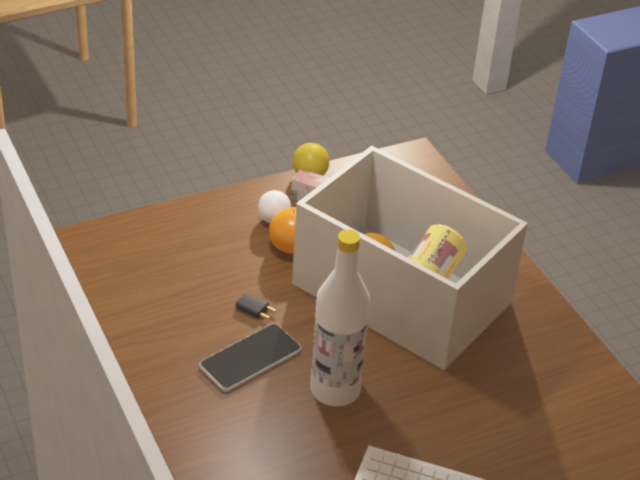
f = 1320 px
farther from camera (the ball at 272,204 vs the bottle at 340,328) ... the ball
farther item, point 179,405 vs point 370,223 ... point 370,223
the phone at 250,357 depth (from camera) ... 6.6 feet
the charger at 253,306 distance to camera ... 6.9 feet
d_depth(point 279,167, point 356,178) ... 5.0 feet
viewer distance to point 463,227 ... 7.0 feet
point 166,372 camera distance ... 6.5 feet
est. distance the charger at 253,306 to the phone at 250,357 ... 0.4 feet
